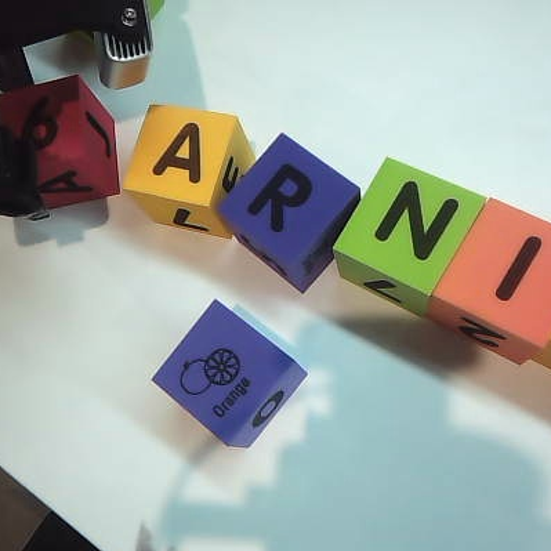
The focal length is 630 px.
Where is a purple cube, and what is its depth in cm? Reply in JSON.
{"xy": [292, 203], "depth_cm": 31.2}
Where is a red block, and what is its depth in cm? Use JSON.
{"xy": [71, 130], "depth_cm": 35.3}
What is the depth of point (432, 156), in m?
0.353
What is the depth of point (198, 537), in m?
0.348
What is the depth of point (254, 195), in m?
0.318
